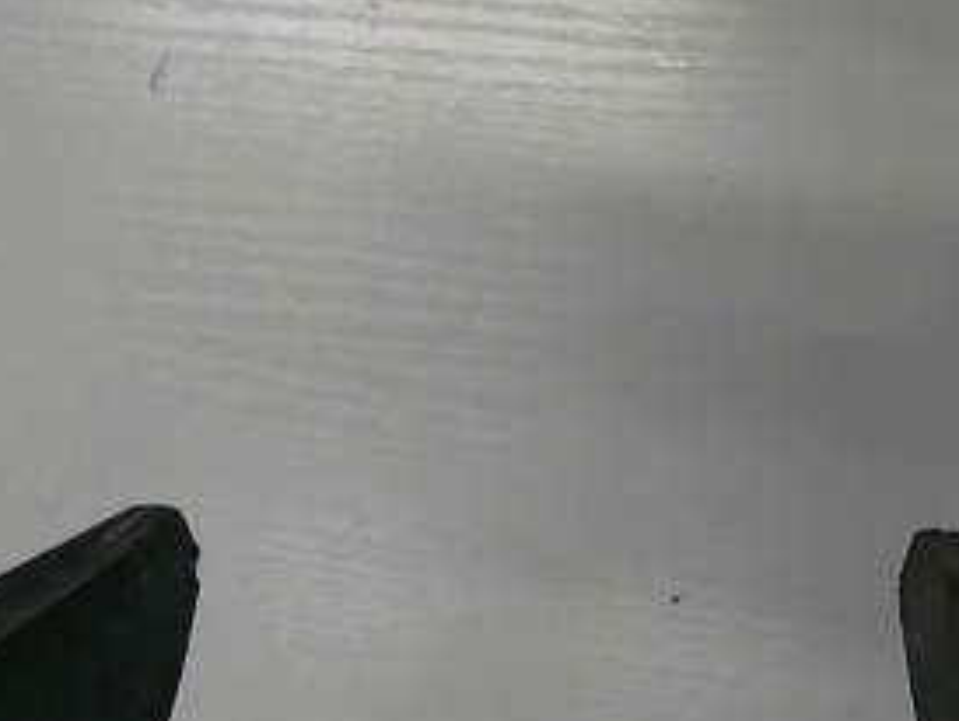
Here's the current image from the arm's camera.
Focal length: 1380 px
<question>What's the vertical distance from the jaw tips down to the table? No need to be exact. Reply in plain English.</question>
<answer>The drop is 145mm.</answer>
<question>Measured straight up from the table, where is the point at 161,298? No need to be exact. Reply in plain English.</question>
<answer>Its height is 0mm.</answer>
